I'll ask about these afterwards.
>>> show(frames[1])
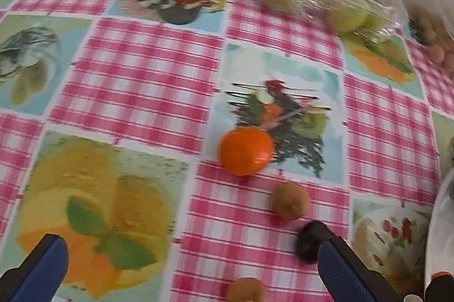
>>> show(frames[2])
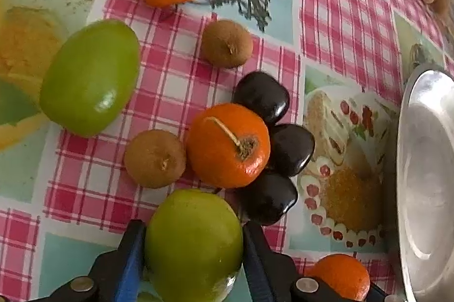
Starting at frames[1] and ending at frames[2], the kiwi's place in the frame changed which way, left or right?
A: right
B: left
B
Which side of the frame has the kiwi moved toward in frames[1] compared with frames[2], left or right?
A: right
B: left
A
